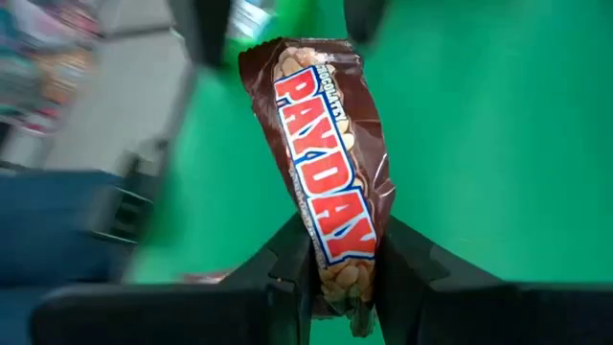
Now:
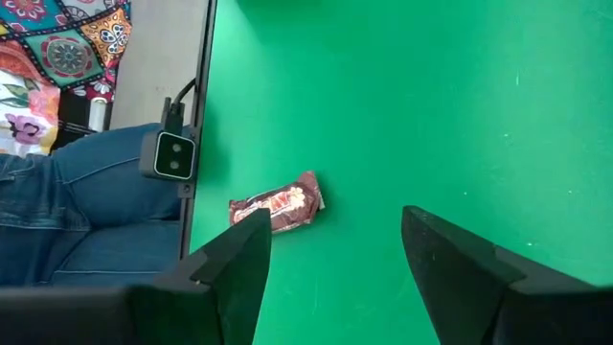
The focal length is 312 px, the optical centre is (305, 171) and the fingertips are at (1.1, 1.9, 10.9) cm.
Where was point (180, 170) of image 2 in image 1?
[127, 231]
